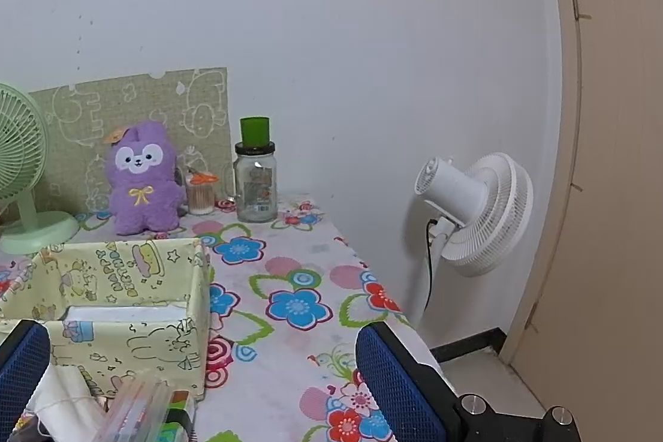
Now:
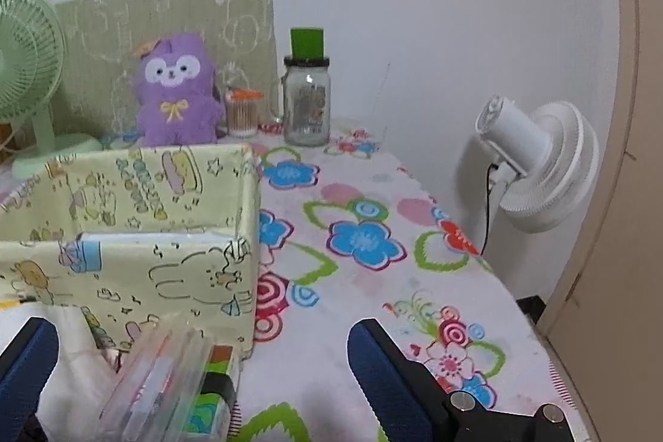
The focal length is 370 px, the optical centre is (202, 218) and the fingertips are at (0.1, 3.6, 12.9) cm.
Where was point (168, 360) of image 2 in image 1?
[142, 401]
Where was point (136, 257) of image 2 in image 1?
[117, 332]
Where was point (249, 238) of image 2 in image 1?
[194, 317]
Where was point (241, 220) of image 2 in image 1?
[190, 304]
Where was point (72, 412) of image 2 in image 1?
[79, 436]
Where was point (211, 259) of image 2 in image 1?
[168, 333]
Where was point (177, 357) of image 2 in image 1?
[149, 399]
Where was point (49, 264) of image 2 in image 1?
[55, 337]
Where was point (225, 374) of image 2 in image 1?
[183, 410]
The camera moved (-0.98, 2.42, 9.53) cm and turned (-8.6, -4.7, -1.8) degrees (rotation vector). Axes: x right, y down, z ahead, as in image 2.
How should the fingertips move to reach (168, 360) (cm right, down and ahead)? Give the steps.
Same point in image 1: (142, 401)
Lens distortion: too large to triangulate
Depth by eye ≈ 19.6 cm
Right of the camera ≈ -1.9 cm
Down from the camera ≈ 7.9 cm
Offset = (right, down, depth) - fingertips = (-1.9, 7.9, 19.6) - (0.1, 3.6, 12.9) = (-2.0, 4.3, 6.7) cm
Between the fingers? no
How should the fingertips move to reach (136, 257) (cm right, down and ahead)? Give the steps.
Same point in image 1: (117, 332)
Lens distortion: too large to triangulate
Depth by eye ≈ 19.8 cm
Right of the camera = (x - centre x) * depth / focal length = (136 - 202) * 19.8 / 370 = -3.5 cm
Down from the camera = (y - centre y) * depth / focal length = (257 - 218) * 19.8 / 370 = 2.1 cm
Offset = (right, down, depth) - fingertips = (-3.5, 2.1, 19.8) - (0.1, 3.6, 12.9) = (-3.6, -1.5, 6.9) cm
Between the fingers? no
